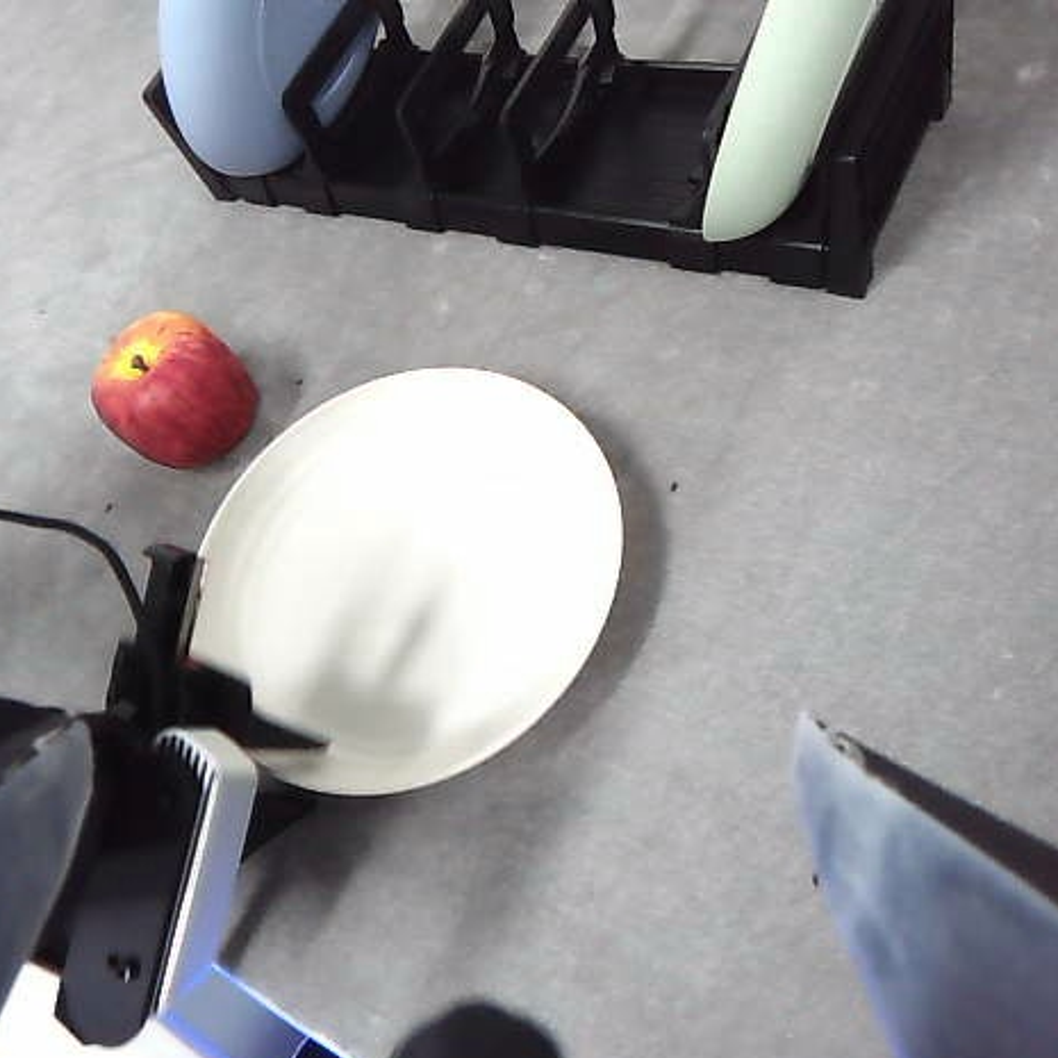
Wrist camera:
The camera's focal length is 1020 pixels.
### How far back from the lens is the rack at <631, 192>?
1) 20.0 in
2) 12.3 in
1

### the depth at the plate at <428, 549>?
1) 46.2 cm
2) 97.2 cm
1

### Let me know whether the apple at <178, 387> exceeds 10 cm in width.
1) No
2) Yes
1

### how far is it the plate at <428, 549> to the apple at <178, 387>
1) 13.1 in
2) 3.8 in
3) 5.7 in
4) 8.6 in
3

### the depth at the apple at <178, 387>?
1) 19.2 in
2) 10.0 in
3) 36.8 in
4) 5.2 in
1

